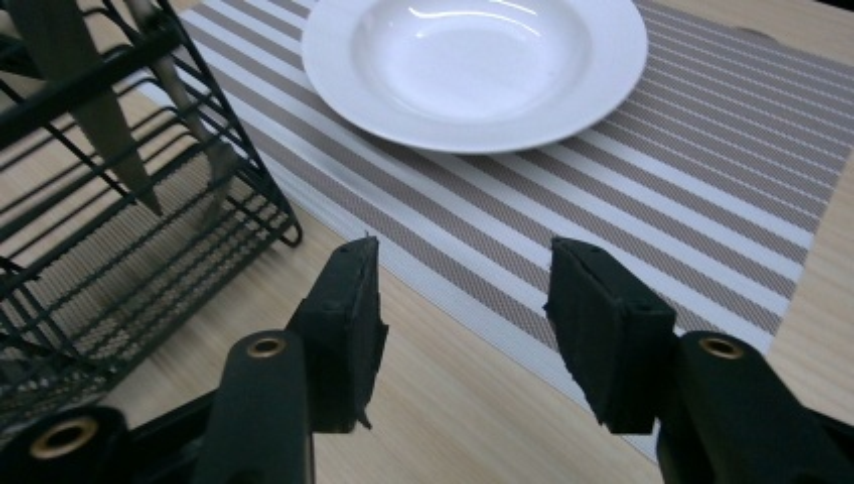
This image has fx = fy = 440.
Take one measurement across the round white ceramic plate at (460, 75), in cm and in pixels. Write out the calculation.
Physical size ≈ 18.6 cm
Edges: (309, 76), (639, 76)
Size in pixels = 639 - 309 = 330 px
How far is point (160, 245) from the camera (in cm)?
23.9
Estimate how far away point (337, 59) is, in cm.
26.8
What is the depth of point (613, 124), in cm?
27.1
